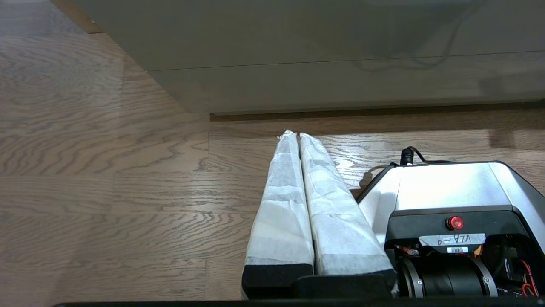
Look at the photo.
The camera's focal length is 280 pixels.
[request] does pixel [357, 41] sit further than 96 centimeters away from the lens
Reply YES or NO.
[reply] NO.
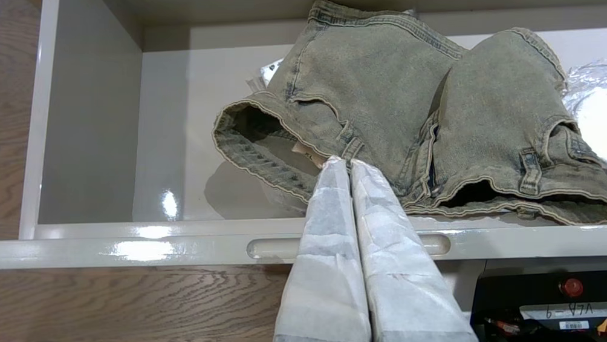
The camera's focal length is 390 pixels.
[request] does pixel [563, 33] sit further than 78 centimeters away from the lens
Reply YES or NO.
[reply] NO.
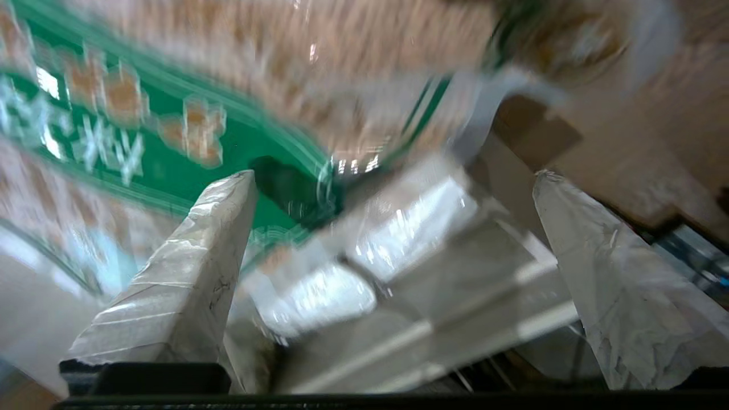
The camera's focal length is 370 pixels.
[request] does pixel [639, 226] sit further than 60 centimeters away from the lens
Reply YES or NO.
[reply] YES.
